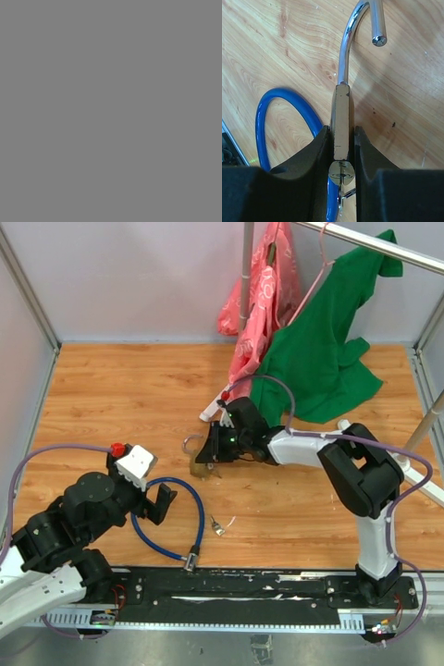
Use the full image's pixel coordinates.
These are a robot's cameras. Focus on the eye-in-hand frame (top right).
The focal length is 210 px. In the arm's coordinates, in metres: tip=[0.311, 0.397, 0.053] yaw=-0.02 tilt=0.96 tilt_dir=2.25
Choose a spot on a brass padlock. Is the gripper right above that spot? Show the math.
Brass padlock: at (342, 115)
Spot straight below the gripper: (371, 122)
Gap right in the image: about 0.014 m (as if seen from straight overhead; perspective puts the point's pixel left of the landing spot)
Gap up in the image: about 0.017 m
Image right, in the arm's axes = (cos(yaw), sin(yaw)) = (cos(-0.02), sin(-0.02)) = (1.000, -0.020)
Image up, in the arm's axes = (-sin(yaw), cos(yaw)) = (0.020, 1.000)
Move = gap right * image right + gap up * image up = 0.014 * (1.000, -0.020) + 0.017 * (0.020, 1.000) = (0.014, 0.017) m
Target = tip + move = (0.311, 0.397) + (0.014, 0.017) = (0.325, 0.414) m
Distance to move = sqrt(0.014^2 + 0.017^2) = 0.022 m
Lined up (within 0.02 m)? 0.022 >= 0.02, so no
